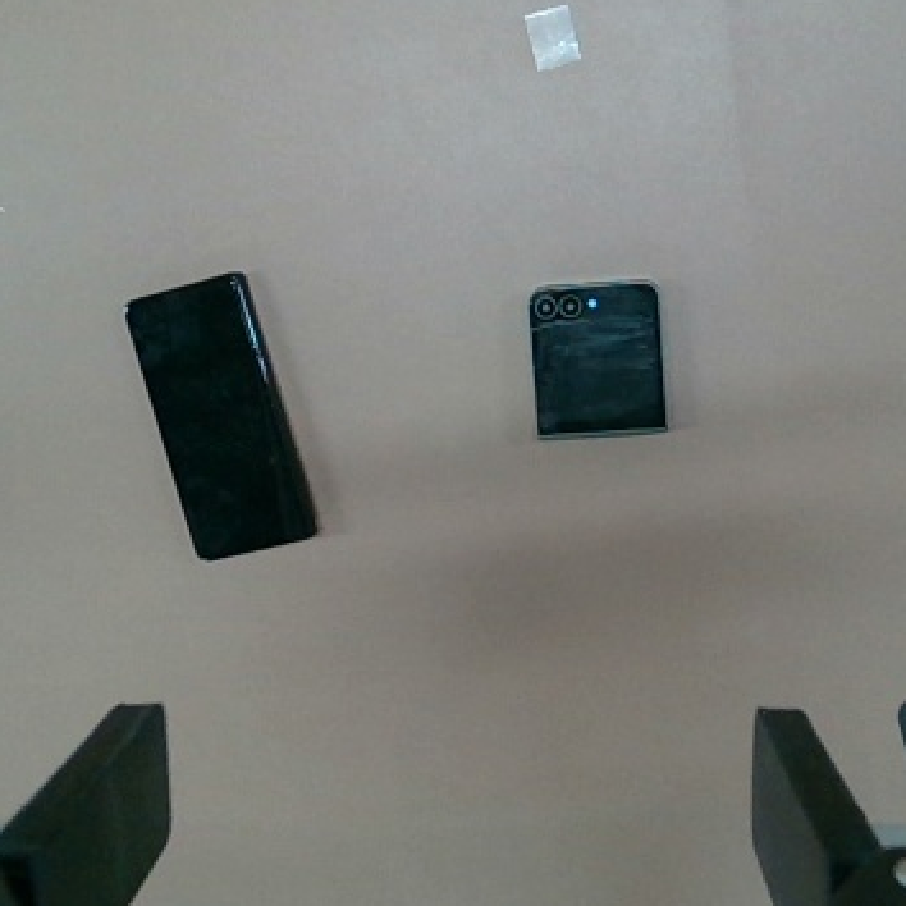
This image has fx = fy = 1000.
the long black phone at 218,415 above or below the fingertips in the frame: Above.
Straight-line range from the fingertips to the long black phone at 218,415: 43.6 centimeters.
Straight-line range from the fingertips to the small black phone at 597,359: 38.9 centimeters.
